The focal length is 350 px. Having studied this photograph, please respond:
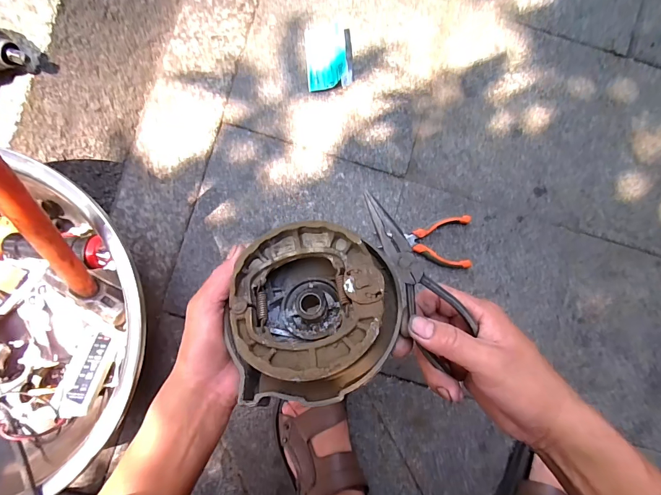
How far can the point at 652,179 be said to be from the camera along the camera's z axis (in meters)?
0.57

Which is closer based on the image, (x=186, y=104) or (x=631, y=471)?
(x=631, y=471)

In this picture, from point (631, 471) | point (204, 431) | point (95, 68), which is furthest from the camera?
point (95, 68)

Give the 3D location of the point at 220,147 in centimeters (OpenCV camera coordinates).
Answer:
(-16.9, -15.4, 54.6)

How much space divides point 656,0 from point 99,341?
1009 mm

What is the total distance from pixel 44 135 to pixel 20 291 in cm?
23.0

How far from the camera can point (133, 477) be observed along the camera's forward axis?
266 mm

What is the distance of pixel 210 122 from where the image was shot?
54.6cm

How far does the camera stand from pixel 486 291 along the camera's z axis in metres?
0.56

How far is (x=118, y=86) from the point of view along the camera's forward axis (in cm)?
53.8

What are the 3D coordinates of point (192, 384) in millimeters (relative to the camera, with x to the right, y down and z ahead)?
(-108, 108, 279)

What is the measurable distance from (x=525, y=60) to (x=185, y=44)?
1.773 feet

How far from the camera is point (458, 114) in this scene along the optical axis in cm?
56.8

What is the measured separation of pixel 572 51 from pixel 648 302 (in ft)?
1.40

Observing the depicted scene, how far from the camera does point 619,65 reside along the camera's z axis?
22.57 inches

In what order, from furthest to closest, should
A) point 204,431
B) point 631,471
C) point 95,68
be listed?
point 95,68 → point 204,431 → point 631,471

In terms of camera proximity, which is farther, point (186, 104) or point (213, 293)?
point (186, 104)

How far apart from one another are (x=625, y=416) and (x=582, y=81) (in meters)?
0.54

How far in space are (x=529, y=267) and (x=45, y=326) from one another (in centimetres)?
73.3

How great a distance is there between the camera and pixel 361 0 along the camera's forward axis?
564 millimetres

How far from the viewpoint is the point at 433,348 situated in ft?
0.84

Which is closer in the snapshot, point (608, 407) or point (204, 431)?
point (204, 431)

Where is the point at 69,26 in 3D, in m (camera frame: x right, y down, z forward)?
(-0.391, -0.332, 0.531)
